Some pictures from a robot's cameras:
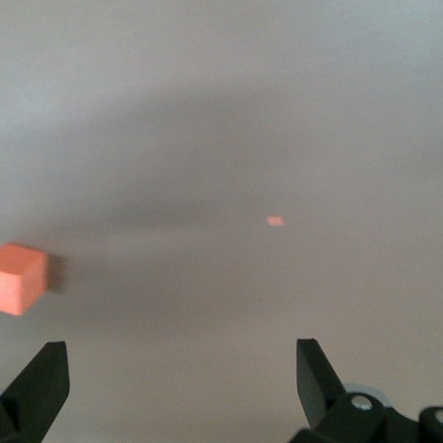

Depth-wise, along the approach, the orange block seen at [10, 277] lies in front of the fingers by 0.310 metres.
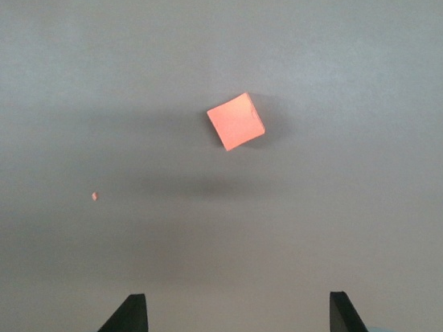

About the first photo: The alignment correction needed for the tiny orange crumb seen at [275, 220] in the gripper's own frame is 0.092 metres to the right and 0.006 metres up.
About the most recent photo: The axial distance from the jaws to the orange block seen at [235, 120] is 0.290 metres.
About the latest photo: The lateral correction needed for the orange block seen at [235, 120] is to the left.
